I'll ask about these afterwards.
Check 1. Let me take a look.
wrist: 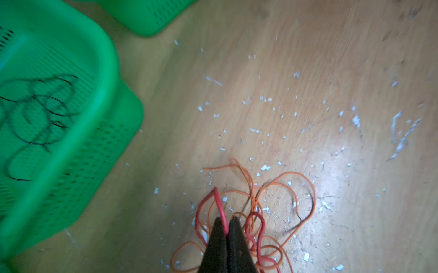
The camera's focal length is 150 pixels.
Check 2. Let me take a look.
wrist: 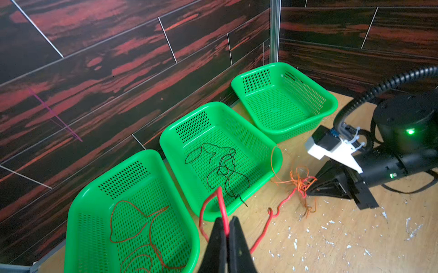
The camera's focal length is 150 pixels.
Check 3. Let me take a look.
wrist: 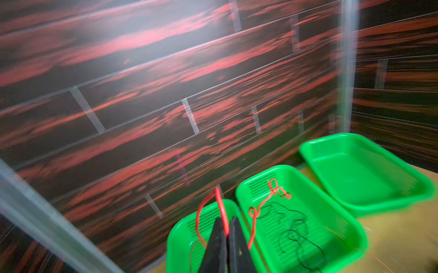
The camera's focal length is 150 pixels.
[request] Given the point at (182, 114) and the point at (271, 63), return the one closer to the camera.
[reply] the point at (182, 114)
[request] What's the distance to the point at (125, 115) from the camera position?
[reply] 416 mm
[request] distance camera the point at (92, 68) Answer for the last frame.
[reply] 360 mm
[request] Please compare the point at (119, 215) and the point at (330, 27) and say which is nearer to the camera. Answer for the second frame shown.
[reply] the point at (119, 215)
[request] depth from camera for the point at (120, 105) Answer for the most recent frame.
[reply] 404 mm
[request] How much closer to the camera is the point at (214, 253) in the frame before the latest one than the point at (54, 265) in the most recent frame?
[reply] 343 mm
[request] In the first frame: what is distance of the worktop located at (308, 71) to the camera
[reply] 201 mm
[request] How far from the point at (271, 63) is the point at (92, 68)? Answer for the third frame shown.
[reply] 520 mm
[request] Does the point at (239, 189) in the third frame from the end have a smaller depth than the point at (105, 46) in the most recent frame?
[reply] yes
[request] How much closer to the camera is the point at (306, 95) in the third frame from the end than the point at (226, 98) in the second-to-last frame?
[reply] 517 mm
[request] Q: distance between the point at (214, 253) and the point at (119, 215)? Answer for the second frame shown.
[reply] 560 mm
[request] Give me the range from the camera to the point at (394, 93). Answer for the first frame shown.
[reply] 181 mm
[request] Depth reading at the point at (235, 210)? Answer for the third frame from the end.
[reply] 184 mm
